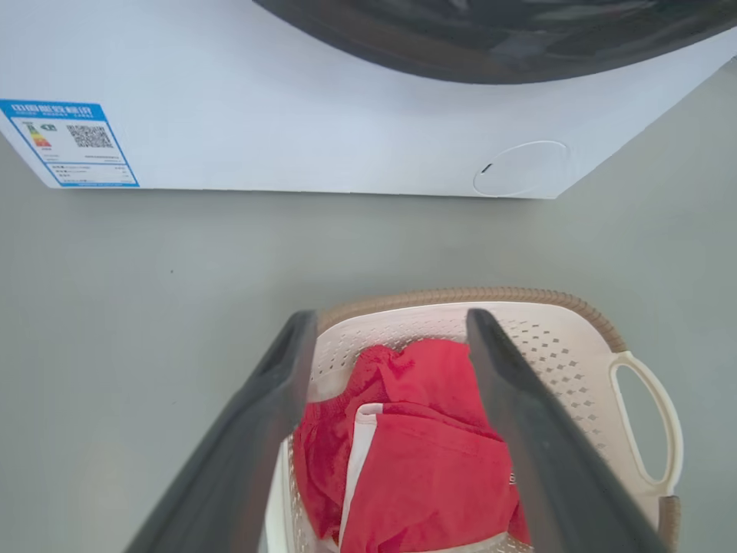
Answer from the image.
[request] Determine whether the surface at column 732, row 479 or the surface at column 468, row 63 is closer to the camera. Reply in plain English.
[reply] It looks like the surface at column 468, row 63 is nearer.
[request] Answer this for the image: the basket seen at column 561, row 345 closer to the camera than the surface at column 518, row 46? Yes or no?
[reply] No
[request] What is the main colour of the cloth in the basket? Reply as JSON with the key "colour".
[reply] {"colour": "red"}
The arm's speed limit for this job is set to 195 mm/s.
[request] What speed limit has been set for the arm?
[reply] The arm's speed limit is 195 mm/s.
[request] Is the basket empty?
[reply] No, it holds fabric.
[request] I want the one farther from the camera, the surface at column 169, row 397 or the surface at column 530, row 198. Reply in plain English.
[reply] The surface at column 530, row 198 is farther.
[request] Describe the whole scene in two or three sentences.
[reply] A light-coloured laundry basket with fabric in it sits on a grey floor, in front of a white washing machine with a dark round door. Two dark gripper fingers reach in from the bottom of the view, over the basket. A blue and white label is stuck on the left of the machine's front.
